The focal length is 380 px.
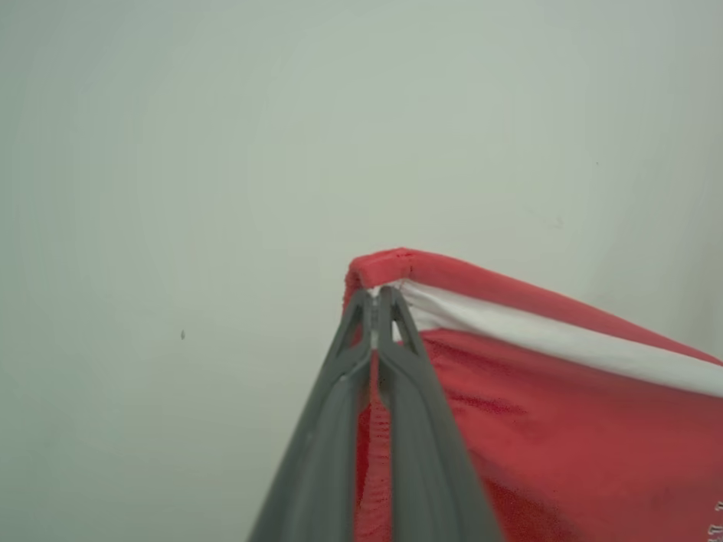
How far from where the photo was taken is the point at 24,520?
348mm

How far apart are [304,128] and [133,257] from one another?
0.236m

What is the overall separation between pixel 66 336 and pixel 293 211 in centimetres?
25.7

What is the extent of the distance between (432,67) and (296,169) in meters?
0.230

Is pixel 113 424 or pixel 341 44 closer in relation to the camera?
pixel 113 424

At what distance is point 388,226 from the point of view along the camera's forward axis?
19.92 inches

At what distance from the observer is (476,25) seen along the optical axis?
502mm

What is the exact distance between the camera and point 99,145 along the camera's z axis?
34.3 cm

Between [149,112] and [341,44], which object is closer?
[149,112]

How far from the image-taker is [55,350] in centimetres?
34.4

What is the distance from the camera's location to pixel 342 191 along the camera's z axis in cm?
47.7

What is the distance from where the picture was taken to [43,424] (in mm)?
346

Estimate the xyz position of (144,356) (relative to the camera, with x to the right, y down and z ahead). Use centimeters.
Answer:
(-22.0, 8.7, 37.8)

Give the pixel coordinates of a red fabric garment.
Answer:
[569,426]

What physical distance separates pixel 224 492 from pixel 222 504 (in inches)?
0.61

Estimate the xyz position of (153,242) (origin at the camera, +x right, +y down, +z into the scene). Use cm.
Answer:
(-20.2, -2.8, 36.7)

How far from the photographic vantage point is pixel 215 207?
1.299 feet
